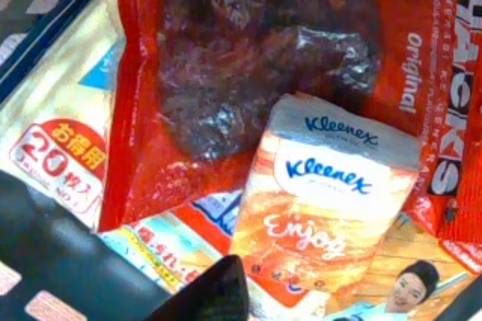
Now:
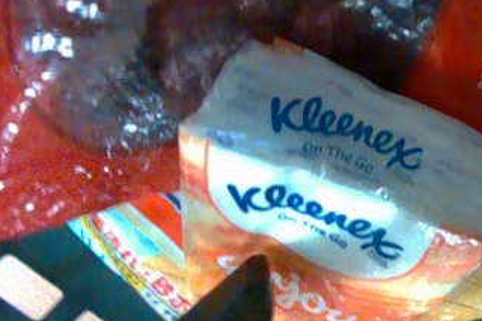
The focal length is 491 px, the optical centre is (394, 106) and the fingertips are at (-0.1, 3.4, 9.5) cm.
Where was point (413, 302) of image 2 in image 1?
[380, 222]
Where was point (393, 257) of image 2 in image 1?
[367, 192]
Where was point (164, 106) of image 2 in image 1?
[233, 133]
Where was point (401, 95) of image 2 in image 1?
[361, 116]
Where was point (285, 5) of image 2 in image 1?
[294, 76]
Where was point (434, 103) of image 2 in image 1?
[378, 118]
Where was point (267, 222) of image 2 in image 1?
[301, 184]
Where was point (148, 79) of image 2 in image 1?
[226, 118]
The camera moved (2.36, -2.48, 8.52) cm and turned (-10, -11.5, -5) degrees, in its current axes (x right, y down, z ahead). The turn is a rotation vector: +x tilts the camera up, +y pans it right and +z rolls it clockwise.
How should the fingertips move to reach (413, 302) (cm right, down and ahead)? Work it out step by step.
Match in image 1: (380, 222)
Lens distortion: small
With the camera's turn undone = (380, 222) rotated by (10, 11.5, 5) degrees = (472, 138)
Disparity in y = 138 − 302 = -164 px
Pixels from centre = 138 − 106 = 32 px
Depth = (focal length × move down − pixels from centre × move ahead) / disparity = (491 × (-2.48) − 32 × 8.52) / (-164) = (-1217.68 − 272.64) / (-164) = -1490.32 / (-164) = 9.1 cm
Right of the camera = (x − centre x) × depth / focal length = (413 − 394) × 9.1 / 491 = 0.4 cm
Down from the camera = (y − centre y) × depth / focal length = (302 − 106) × 9.1 / 491 = 3.6 cm
From the fingertips = (right, down, depth) − fingertips = (0.4, 3.6, 9.1) − (-0.1, 3.4, 9.5) = (0.5, 0.2, -0.4) cm
If I closed now, would that point be between the fingertips? yes
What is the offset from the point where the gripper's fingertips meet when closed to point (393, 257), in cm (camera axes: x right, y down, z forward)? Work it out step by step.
Match in image 1: (367, 192)
Lens distortion: small
With the camera's turn undone = (367, 192) rotated by (10, 11.5, 5) degrees = (462, 107)
Disparity in y = 107 − 257 = -150 px
Pixels from centre = 107 − 106 = 1 px
Depth = (focal length × move down − pixels from centre × move ahead) / disparity = (491 × (-2.48) − 1 × 8.52) / (-150) = (-1217.68 − 8.52) / (-150) = -1226.2 / (-150) = 8.2 cm
Right of the camera = (x − centre x) × depth / focal length = (393 − 394) × 8.2 / 491 = 0.0 cm
Down from the camera = (y − centre y) × depth / focal length = (257 − 106) × 8.2 / 491 = 2.5 cm
From the fingertips = (right, down, depth) − fingertips = (0.0, 2.5, 8.2) − (-0.1, 3.4, 9.5) = (0.1, -0.9, -1.3) cm
If I closed now, would that point be between the fingertips? maybe
